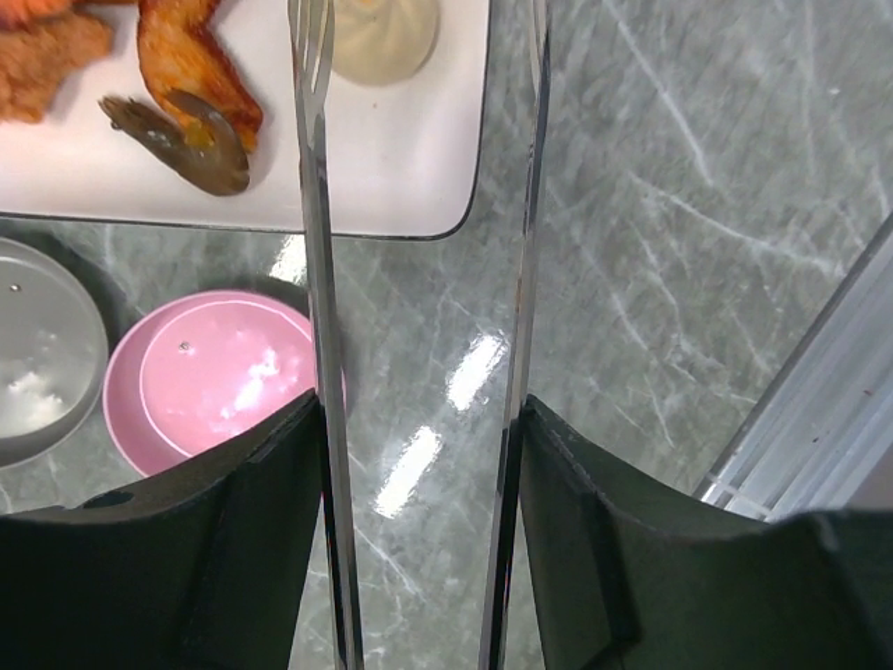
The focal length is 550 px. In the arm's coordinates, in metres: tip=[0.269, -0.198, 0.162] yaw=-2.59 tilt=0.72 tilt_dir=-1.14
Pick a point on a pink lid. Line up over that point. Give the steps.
Pink lid: pixel (223, 377)
Going straight down, the gripper lands at: (407, 324)
Offset right in the image ≈ -0.097 m
Offset up in the image ≈ -0.026 m
Image right, in the arm's axes = (cos(yaw), sin(yaw)) = (cos(-2.59), sin(-2.59)) = (-0.852, -0.524)
Image up, in the arm's axes = (-sin(yaw), cos(yaw)) = (0.524, -0.852)
Move = offset right × image right + offset up × image up = -0.097 × (-0.852, -0.524) + (-0.026) × (0.524, -0.852) = (0.069, 0.073) m
Goal = tip + move = (0.269, -0.198) + (0.069, 0.073) = (0.338, -0.125) m
Length of the move = √(0.069² + 0.073²) = 0.100 m
Lined up before moving (within 0.02 m)? 0.100 ≥ 0.02, so no
